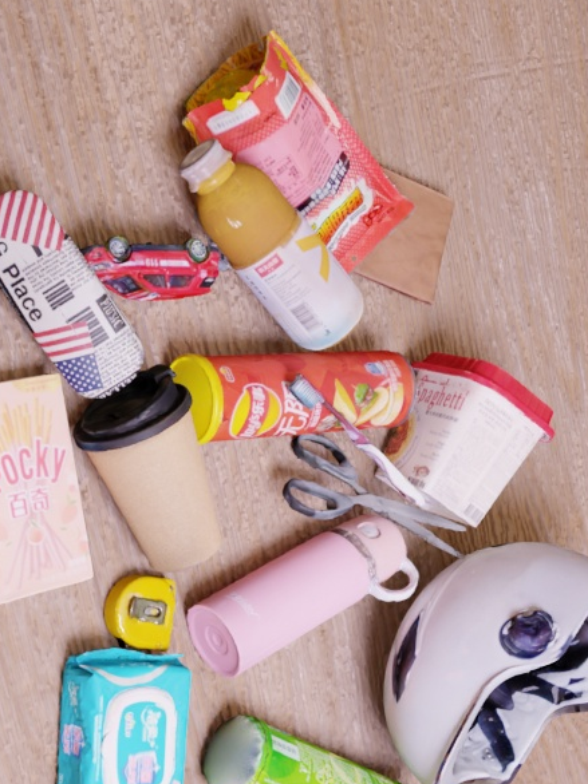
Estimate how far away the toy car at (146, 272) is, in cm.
93.4
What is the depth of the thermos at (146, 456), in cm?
92.5
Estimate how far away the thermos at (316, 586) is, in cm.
101.1
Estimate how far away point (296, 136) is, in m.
0.972
